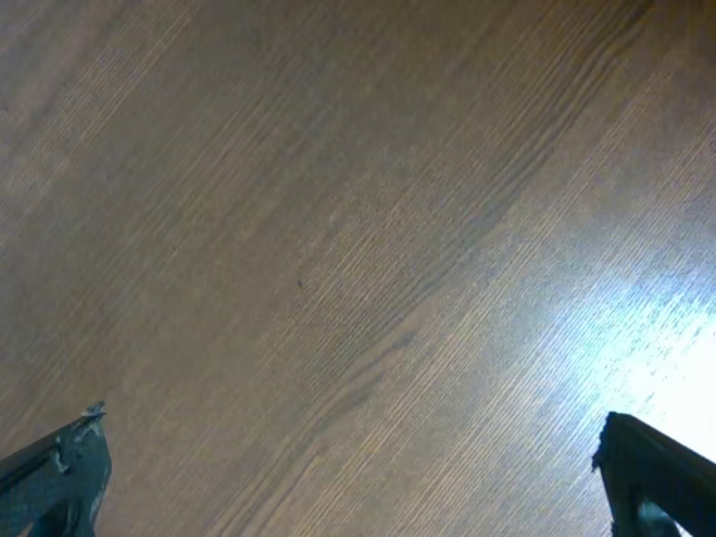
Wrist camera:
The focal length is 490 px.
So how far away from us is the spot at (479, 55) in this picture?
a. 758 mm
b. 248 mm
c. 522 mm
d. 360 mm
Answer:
d
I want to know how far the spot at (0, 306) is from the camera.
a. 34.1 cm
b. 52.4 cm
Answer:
a
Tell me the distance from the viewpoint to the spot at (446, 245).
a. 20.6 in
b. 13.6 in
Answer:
b
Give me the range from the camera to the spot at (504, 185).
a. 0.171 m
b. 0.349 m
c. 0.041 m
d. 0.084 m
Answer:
b
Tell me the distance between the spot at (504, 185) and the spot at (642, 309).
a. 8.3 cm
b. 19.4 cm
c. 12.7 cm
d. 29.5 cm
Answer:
c
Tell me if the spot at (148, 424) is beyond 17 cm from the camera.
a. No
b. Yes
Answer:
b
